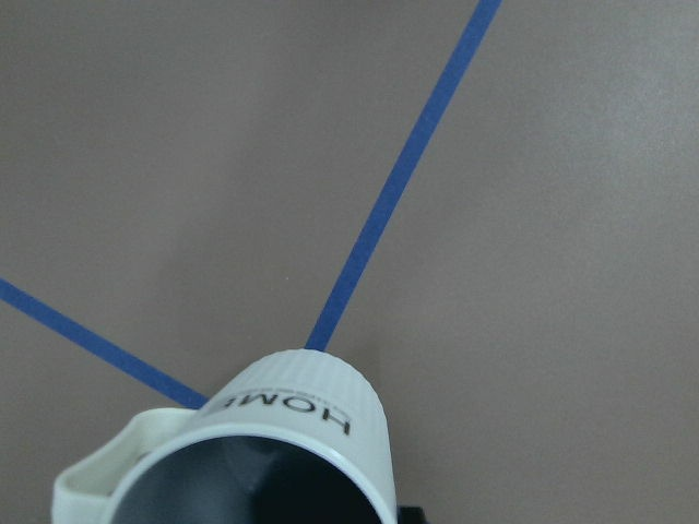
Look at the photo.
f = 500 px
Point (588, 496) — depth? Around 9.7 inches.
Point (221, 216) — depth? Around 10.4 inches.
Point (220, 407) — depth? Around 5.6 inches.
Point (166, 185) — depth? Around 10.5 inches.
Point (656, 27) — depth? Around 9.7 inches.
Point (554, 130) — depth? Around 9.9 inches.
